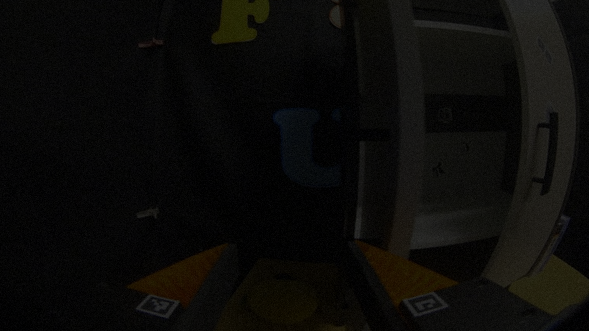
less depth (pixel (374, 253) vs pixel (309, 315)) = pixel (374, 253)
